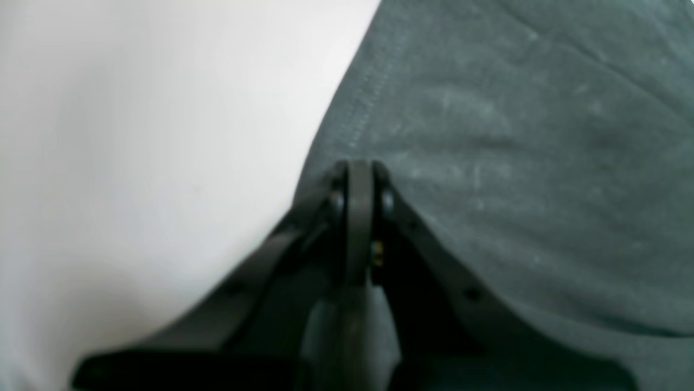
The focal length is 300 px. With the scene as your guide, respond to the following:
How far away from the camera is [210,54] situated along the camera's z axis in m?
0.12

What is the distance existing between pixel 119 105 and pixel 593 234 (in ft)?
0.65

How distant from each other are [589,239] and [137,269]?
0.18 meters

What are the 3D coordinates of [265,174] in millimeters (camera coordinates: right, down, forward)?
(-34, -9, 115)

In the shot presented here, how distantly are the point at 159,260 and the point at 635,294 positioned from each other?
0.20 meters

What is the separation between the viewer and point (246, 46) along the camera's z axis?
116mm

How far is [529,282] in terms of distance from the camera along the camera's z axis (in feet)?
0.40

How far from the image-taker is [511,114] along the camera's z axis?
0.12m

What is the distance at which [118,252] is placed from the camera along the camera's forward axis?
10.9 cm

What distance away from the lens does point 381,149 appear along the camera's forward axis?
0.388 feet

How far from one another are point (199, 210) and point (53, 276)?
0.187 ft

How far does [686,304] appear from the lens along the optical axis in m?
0.12

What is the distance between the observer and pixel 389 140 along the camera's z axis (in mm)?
119

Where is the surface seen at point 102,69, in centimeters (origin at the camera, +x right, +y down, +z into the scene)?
(-9.6, -4.9, 11.1)
